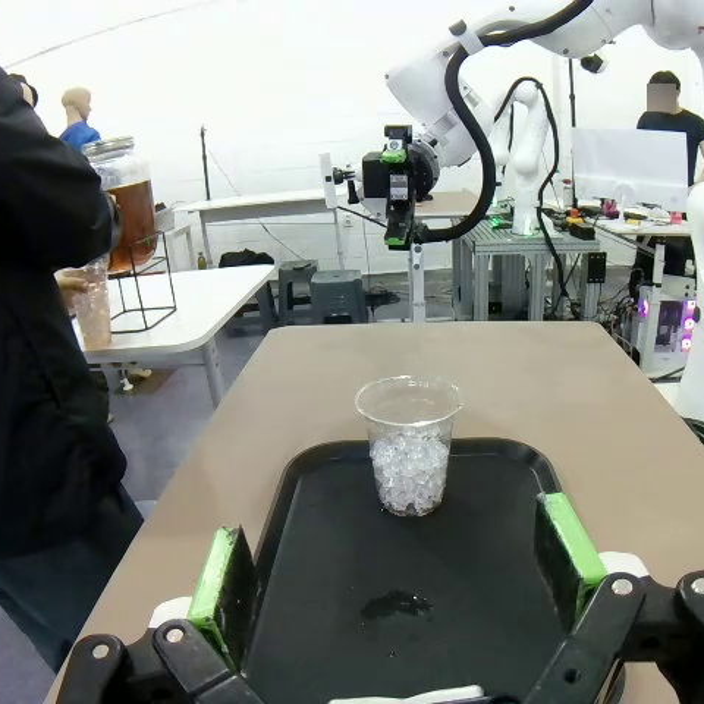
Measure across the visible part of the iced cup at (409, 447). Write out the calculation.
Physical span ≈ 12.5 cm
Edge pixels: (409, 376), (409, 515)
Apparent span = 515 − 376 = 139 px
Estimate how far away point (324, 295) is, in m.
2.67
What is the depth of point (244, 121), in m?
3.61
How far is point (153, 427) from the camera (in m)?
2.39
